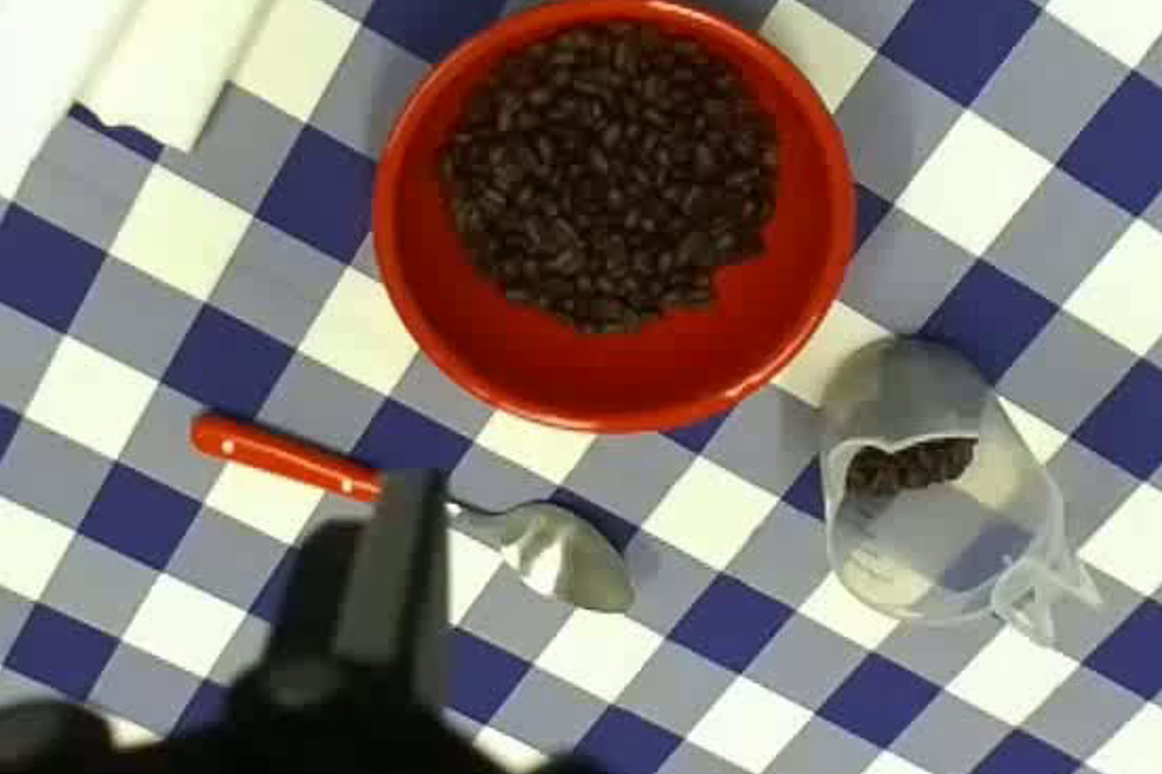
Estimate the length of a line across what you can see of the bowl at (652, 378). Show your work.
Actual size ≈ 16.4 cm
Opposite edges: (374, 214), (853, 214)
Size in pixels = 853 - 374 = 479 px
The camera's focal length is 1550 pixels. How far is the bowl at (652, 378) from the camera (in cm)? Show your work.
Depth = focal length · actual size / size in pixels = 1550 · 16.4 / 479 = 53.1 cm
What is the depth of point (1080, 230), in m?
0.58
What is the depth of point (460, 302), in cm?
57.3
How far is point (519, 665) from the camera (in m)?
0.69
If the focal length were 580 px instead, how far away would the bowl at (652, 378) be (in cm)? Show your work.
Depth = focal length · actual size / size in pixels = 580 · 16.4 / 479 = 19.9 cm
